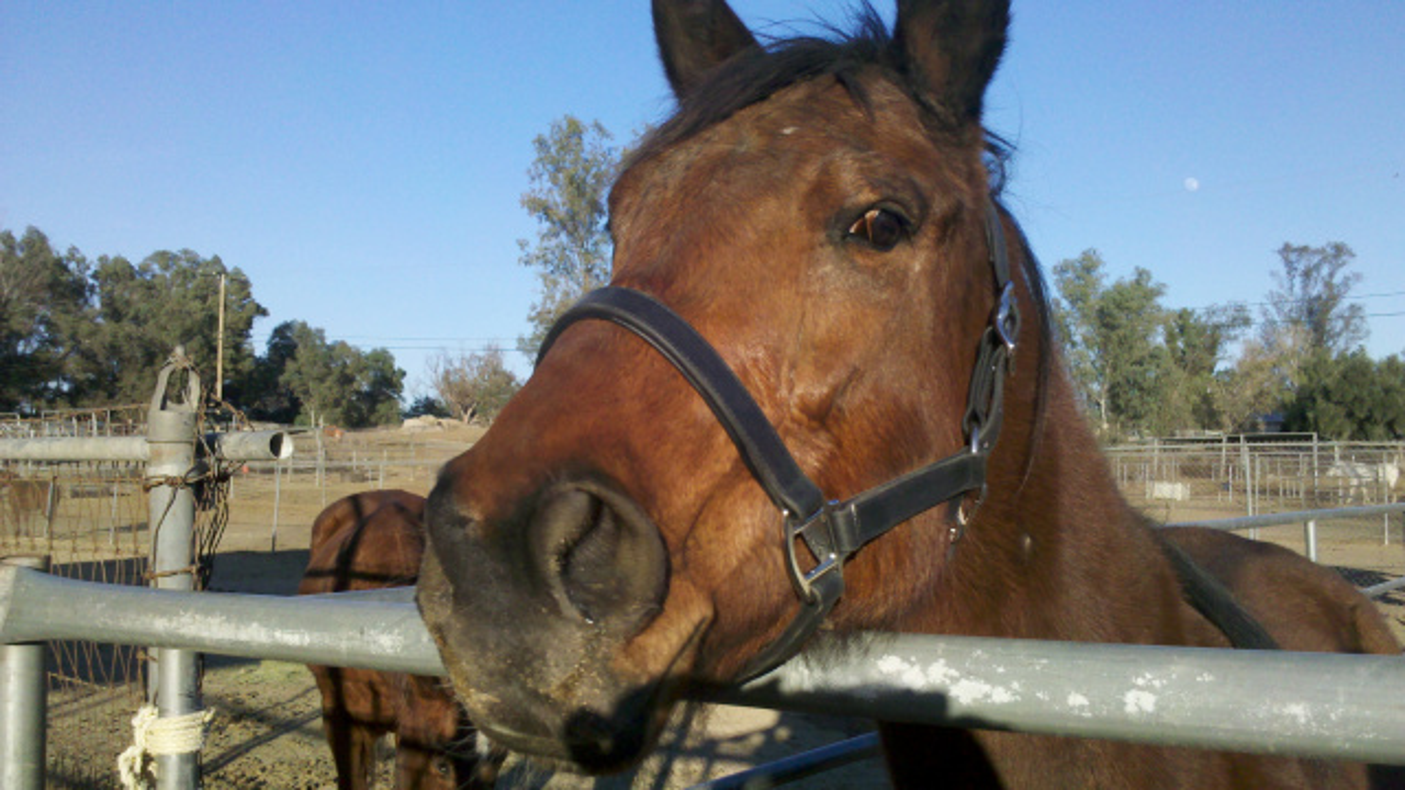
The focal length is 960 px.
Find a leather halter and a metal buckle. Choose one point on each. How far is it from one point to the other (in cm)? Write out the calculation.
Leather halter: at (780, 464), depth ≈ 60.1 cm
Metal buckle: at (793, 558), depth ≈ 59.7 cm
Gap across the image ≈ 5.9 cm
Depth gap = 60.1 − 59.7 = 0.4 cm
Total distance = √(gap across the image² + depth gap²) = √(5.9² + 0.4²) = 5.9 cm
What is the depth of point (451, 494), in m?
0.521
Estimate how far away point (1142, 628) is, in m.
0.810
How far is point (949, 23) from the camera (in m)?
0.763
